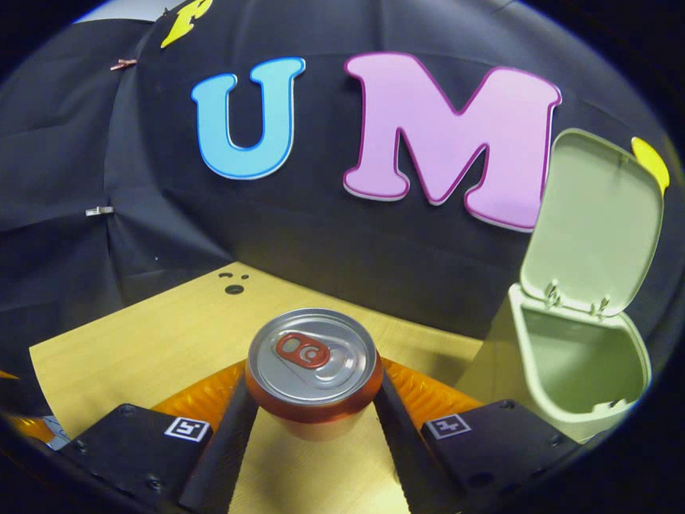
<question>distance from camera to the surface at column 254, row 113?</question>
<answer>Roughly 408 millimeters</answer>
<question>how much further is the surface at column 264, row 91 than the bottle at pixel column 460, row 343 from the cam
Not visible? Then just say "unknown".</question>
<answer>unknown</answer>
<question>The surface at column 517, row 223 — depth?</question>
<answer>Roughly 339 millimeters</answer>
